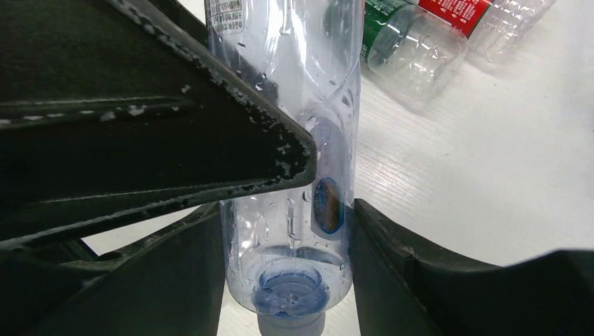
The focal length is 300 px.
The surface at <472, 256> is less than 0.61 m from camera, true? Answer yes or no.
yes

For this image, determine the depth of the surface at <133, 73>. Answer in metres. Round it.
around 0.06 m

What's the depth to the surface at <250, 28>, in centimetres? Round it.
around 9 cm

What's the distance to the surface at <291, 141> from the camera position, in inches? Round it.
around 3 in

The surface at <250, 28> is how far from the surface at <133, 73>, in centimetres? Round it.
around 4 cm

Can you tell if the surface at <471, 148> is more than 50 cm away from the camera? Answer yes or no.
no

